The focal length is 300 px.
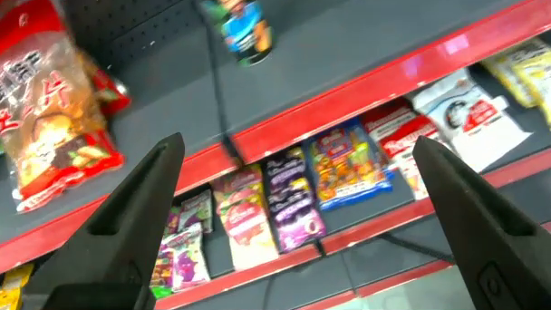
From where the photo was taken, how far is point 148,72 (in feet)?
1.701

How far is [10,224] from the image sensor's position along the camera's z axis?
41.7 cm

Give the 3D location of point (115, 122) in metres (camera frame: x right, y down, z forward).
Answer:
(-0.254, -0.051, 0.474)

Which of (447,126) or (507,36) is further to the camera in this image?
(447,126)

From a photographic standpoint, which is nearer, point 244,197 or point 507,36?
point 507,36

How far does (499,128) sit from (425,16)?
42.6 centimetres

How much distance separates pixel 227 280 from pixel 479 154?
621 millimetres

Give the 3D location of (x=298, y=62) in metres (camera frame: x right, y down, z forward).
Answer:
(0.029, -0.115, 0.369)

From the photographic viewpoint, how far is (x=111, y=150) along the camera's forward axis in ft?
1.313

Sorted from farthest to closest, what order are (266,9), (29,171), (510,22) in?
(266,9)
(29,171)
(510,22)

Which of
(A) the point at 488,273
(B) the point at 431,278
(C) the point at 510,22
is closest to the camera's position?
(A) the point at 488,273

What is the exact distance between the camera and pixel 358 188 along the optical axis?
0.653 m

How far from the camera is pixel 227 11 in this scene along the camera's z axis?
34.6cm

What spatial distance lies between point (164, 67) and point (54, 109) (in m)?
0.176

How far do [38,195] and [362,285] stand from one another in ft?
2.861

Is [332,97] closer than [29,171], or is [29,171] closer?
[332,97]

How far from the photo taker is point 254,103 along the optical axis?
35.8cm

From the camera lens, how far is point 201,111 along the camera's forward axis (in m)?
0.394

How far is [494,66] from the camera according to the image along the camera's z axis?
2.302 ft

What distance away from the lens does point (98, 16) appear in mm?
500

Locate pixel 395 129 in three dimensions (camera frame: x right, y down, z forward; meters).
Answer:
(0.281, -0.060, 0.694)

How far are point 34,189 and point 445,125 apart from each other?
0.742 meters

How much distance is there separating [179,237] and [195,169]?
1.610ft
